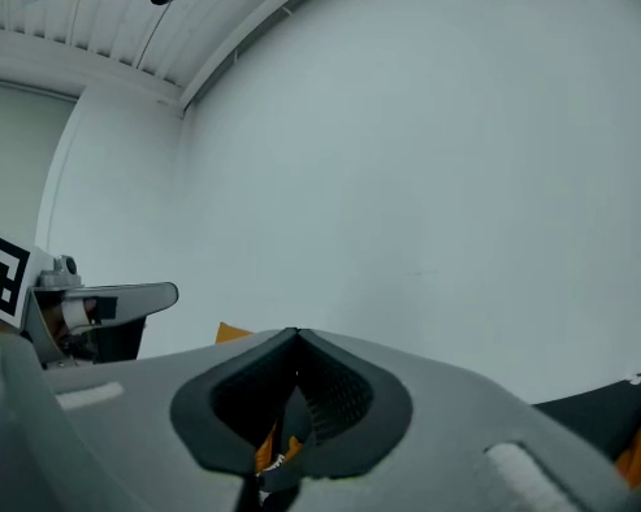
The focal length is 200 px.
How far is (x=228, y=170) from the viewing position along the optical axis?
0.927 metres

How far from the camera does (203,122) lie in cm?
119.5

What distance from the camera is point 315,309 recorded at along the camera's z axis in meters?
0.631

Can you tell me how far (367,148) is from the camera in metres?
0.541

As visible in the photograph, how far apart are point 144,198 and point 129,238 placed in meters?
0.340

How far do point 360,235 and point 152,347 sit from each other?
163.1 cm

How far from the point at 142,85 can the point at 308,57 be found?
1.591 meters

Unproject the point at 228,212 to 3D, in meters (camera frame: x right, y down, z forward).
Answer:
(-0.464, -0.217, 0.902)

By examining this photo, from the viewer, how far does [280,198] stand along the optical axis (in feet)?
2.367

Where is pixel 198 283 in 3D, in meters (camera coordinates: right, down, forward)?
(-0.724, 0.180, 1.038)

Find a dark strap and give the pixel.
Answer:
(251, 504)

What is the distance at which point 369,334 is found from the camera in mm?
535

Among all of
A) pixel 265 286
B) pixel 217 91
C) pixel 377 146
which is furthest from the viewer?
pixel 217 91

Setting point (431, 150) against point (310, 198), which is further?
point (310, 198)

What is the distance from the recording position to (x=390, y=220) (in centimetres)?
51.1

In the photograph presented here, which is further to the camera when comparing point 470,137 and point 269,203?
point 269,203

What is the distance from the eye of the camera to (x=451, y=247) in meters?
0.430

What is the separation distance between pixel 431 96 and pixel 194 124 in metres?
1.838
